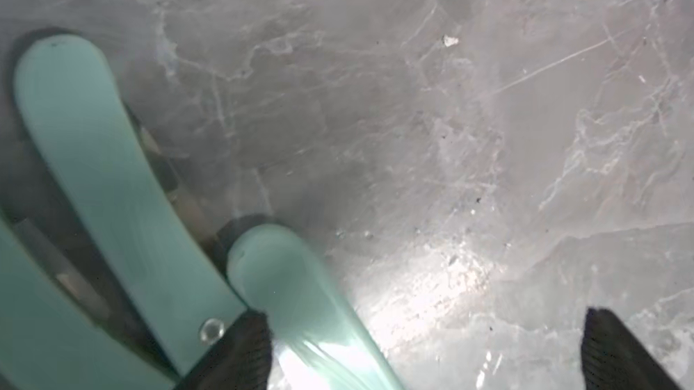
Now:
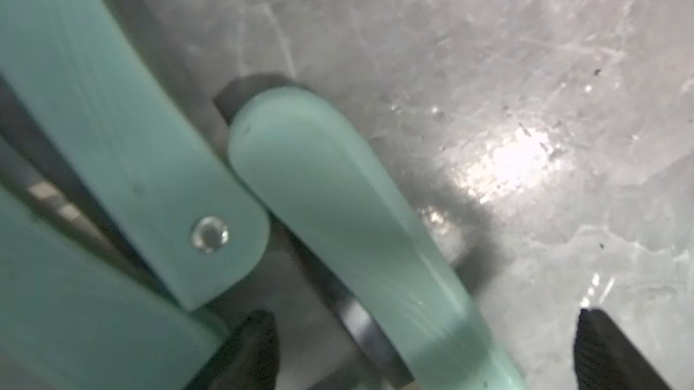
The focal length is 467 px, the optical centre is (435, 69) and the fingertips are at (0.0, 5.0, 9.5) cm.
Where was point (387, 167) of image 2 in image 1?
[334, 276]
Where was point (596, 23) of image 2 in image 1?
[475, 167]
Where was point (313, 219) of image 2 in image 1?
[283, 317]
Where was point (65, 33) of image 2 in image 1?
[132, 196]
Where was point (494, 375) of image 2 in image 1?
out of view
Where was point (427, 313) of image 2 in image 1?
[365, 386]
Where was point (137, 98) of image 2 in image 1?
[173, 237]
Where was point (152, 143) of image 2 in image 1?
[179, 269]
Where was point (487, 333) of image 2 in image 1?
out of view
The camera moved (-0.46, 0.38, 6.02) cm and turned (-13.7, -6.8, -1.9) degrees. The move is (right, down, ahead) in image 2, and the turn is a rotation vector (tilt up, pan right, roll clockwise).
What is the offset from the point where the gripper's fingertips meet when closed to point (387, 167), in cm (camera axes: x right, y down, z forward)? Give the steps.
Match in image 1: (334, 276)
Lens distortion: small, but non-square pixels can throw off triangulation
Depth by eye ~ 10.5 cm
Right of the camera = (x - centre x) * depth / focal length = (387 - 435) * 10.5 / 467 = -1.1 cm
Down from the camera = (y - centre y) * depth / focal length = (167 - 69) * 10.5 / 467 = 2.2 cm
From the fingertips = (right, down, depth) - fingertips = (-1.1, 2.2, 10.5) - (0.0, 5.0, 9.5) = (-1.1, -2.8, 1.0) cm
Between the fingers? no
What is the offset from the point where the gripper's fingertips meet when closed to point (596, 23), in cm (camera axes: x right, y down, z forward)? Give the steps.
Match in image 1: (475, 167)
Lens distortion: small
With the camera's turn undone = (475, 167) rotated by (13.7, 6.8, 1.9) degrees = (529, 57)
Disparity in x = 529 - 596 = -67 px
Pixels from centre = 529 - 435 = 94 px
Depth = (focal length * move right - pixels from centre * move ahead) / disparity = (467 * (-0.46) - 94 * 6.02) / (-67) = (-214.82 - 565.88) / (-67) = -780.7 / (-67) = 11.7 cm
Right of the camera = (x - centre x) * depth / focal length = (596 - 435) * 11.7 / 467 = 4.0 cm
Down from the camera = (y - centre y) * depth / focal length = (23 - 69) * 11.7 / 467 = -1.2 cm
From the fingertips = (right, down, depth) - fingertips = (4.0, -1.2, 11.7) - (0.0, 5.0, 9.5) = (4.0, -6.2, 2.2) cm
Between the fingers? no
